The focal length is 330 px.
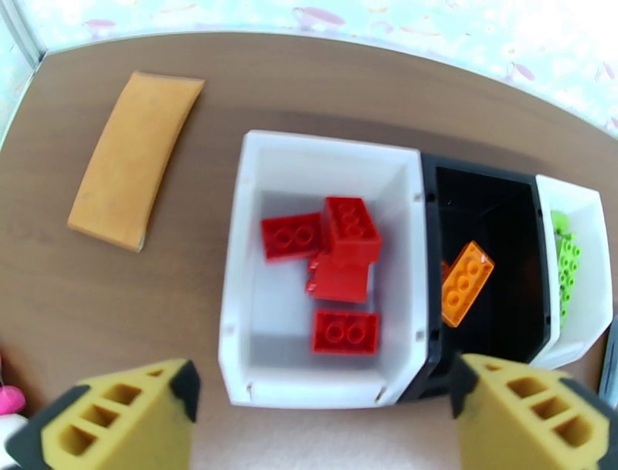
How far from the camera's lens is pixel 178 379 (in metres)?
0.08

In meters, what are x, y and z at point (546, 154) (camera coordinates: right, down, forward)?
(0.312, -0.095, 0.345)

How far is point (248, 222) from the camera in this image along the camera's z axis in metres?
0.19

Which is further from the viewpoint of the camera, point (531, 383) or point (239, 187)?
point (239, 187)

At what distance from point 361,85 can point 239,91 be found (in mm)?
128

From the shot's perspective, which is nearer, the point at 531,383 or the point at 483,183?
the point at 531,383

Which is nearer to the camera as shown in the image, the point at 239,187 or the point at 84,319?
the point at 239,187

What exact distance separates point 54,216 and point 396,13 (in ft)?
1.46

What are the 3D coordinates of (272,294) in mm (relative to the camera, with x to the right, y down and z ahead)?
(-34, 55, 250)

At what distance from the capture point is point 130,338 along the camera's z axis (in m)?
0.22

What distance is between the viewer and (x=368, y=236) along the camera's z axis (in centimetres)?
22.7

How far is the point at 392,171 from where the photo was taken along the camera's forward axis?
0.736 feet

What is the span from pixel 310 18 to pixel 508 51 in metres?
0.28

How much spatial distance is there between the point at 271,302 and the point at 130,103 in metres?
0.23

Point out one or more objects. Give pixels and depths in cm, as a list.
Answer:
- flat orange card (135, 158): 24.9 cm
- black bin (479, 174): 21.9 cm
- orange brick (467, 282): 23.6 cm

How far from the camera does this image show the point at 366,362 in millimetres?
243

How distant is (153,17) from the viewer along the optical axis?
31.0 cm

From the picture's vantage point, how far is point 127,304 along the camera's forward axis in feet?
0.76
